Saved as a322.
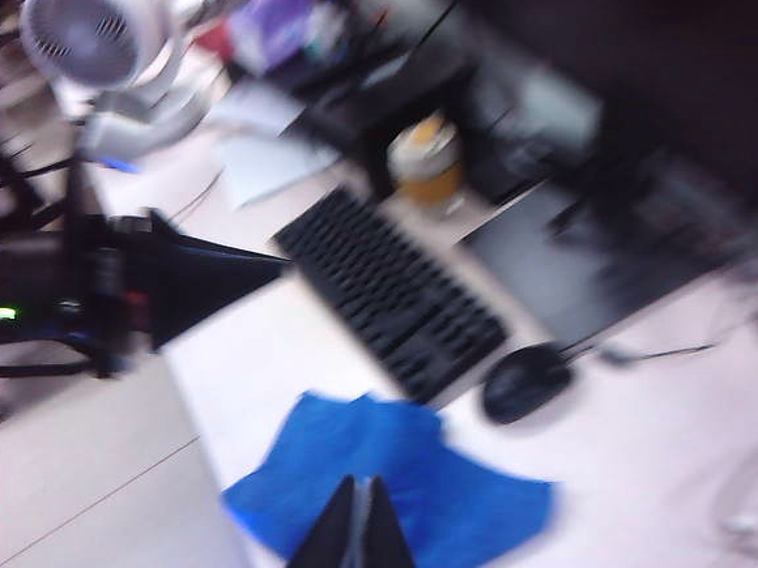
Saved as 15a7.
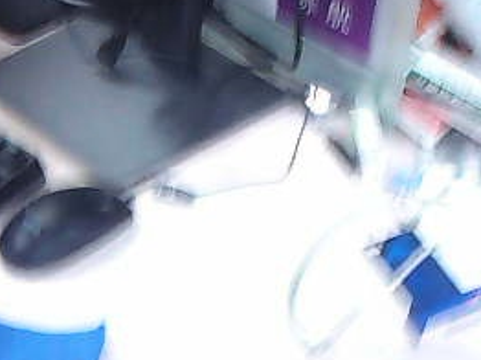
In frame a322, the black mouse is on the right.
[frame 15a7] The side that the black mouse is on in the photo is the left.
